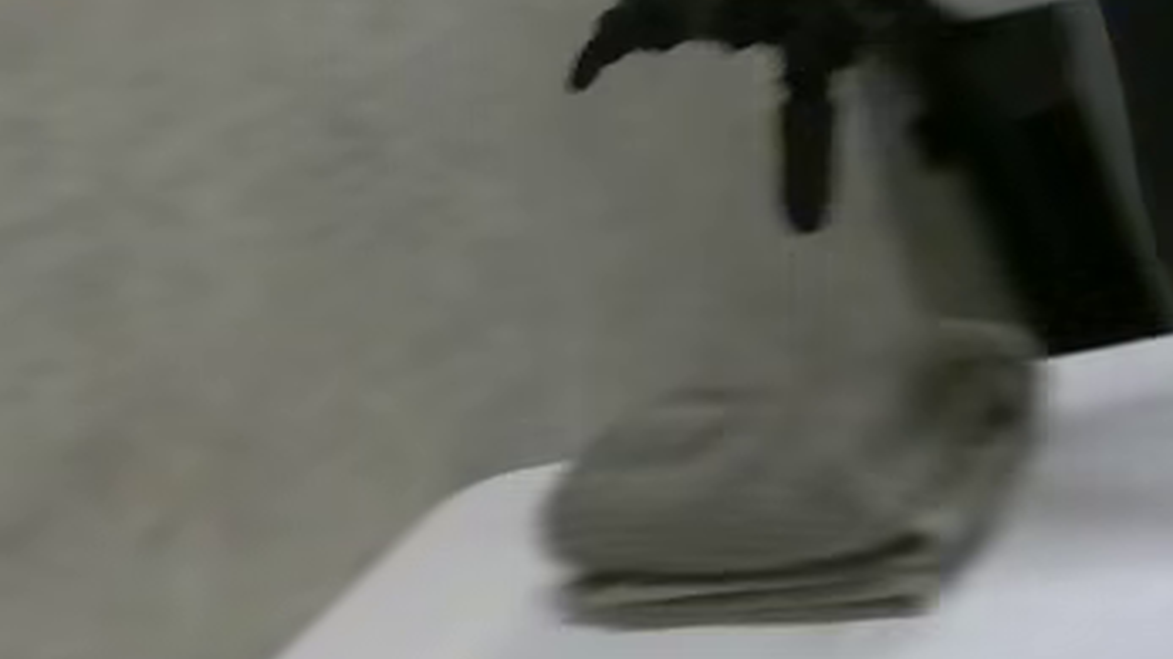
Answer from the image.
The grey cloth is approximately 0.107 m in width.
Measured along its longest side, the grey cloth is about 0.220 m.
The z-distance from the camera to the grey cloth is 0.522 m.
